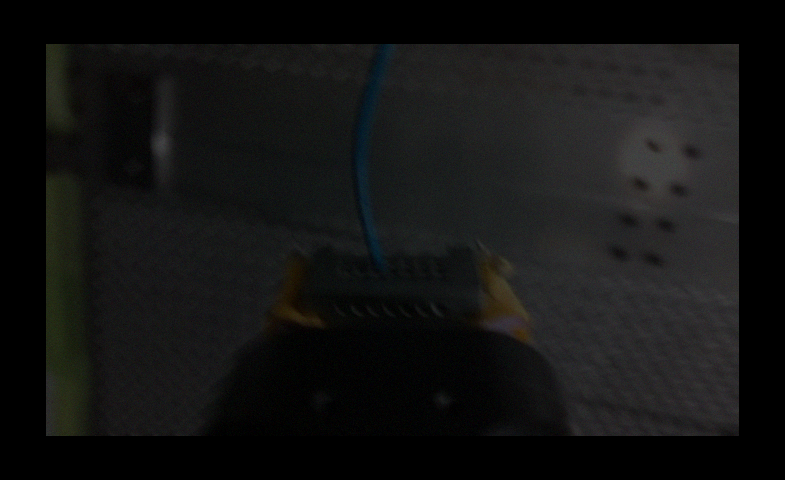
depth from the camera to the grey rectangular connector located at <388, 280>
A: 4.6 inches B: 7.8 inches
A: 4.6 inches
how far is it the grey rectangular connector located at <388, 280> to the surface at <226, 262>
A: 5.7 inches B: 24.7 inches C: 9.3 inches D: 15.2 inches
D: 15.2 inches
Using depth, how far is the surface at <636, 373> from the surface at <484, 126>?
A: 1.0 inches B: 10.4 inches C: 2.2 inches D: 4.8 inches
B: 10.4 inches
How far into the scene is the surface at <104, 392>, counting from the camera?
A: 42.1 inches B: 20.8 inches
B: 20.8 inches
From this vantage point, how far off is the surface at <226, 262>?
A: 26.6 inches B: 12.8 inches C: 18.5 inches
C: 18.5 inches
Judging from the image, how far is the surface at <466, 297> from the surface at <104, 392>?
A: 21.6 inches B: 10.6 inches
A: 21.6 inches
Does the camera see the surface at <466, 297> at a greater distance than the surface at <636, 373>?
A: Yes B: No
B: No
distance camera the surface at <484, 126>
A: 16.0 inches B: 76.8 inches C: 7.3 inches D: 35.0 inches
A: 16.0 inches
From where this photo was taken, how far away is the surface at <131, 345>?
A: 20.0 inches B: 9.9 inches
A: 20.0 inches
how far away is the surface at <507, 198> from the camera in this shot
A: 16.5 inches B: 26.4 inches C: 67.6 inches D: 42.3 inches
A: 16.5 inches
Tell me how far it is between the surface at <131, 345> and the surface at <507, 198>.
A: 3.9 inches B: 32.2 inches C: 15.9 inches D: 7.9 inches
C: 15.9 inches
